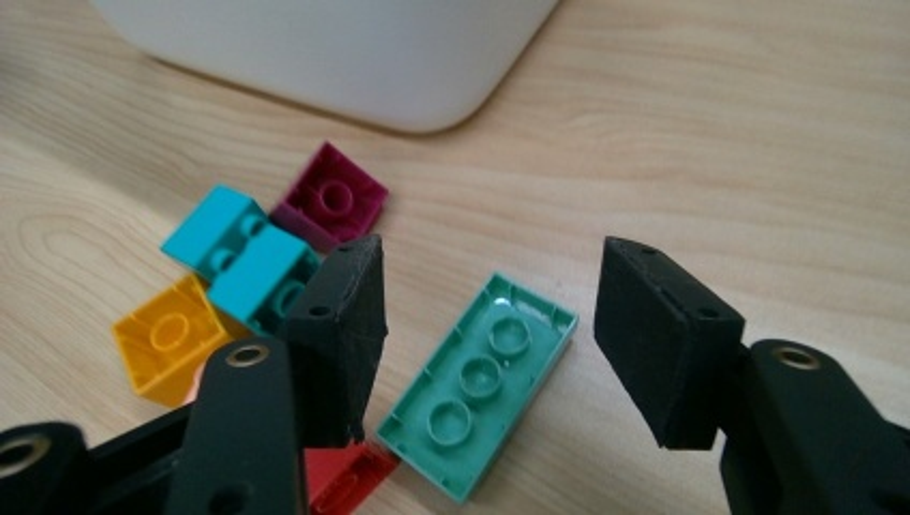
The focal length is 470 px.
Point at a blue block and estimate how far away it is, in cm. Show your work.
Pixel: (226, 219)
Edge pixels: (185, 265), (248, 198)
Size in pixels = sqrt((248 - 185)^2 + (265 - 198)^2) = 92 px
True size ≈ 3.1 cm
Depth = focal length * true size / size in pixels = 470 * 3.1 / 92 = 15.8 cm
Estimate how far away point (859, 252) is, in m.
0.156
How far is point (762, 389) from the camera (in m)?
0.063
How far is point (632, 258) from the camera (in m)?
0.091
